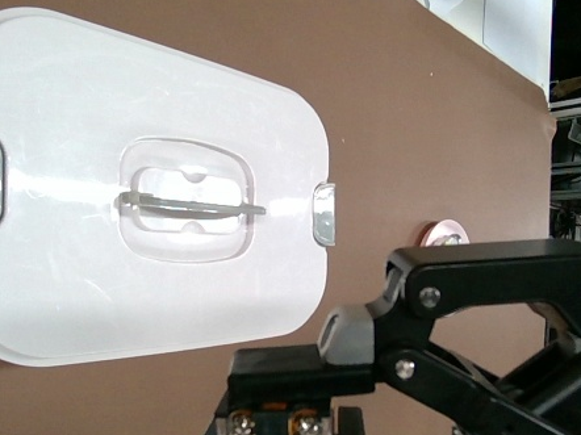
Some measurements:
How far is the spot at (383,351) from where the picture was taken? 0.123m
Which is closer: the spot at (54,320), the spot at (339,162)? the spot at (54,320)
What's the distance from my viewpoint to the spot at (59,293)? 0.340m
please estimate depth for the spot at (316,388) 0.120m
